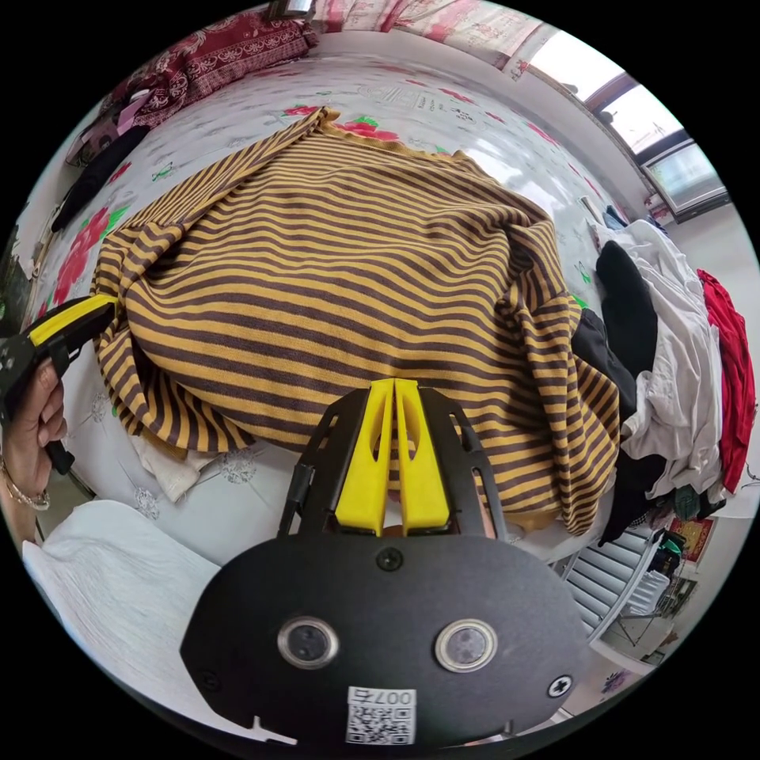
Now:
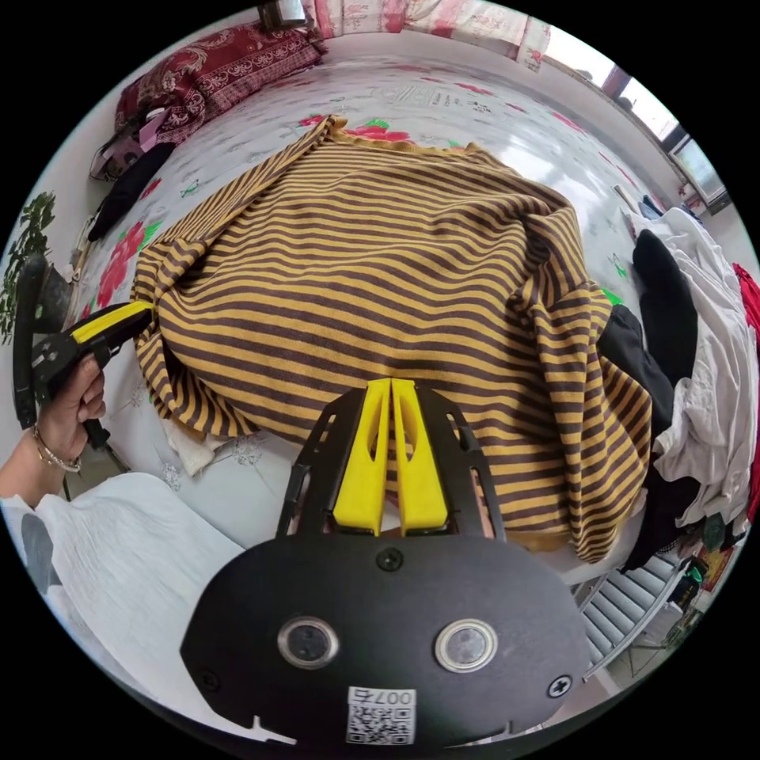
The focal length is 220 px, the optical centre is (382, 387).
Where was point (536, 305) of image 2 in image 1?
[523, 310]
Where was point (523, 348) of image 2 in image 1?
[510, 348]
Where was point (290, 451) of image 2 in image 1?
[289, 462]
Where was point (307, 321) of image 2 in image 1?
[314, 317]
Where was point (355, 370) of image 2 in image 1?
[363, 372]
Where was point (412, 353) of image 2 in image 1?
[416, 353]
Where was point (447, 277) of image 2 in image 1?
[443, 280]
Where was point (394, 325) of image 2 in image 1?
[399, 325]
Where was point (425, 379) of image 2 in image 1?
[428, 379]
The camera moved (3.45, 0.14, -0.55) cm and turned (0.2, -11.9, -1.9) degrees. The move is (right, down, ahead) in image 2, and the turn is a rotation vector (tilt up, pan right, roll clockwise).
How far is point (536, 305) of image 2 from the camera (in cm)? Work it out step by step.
Same point in image 1: (523, 310)
Lens distortion: too large to triangulate
Depth by eye ≈ 13.4 cm
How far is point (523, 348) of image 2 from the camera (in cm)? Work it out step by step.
Same point in image 1: (510, 348)
Lens distortion: too large to triangulate
Depth by eye ≈ 15.3 cm
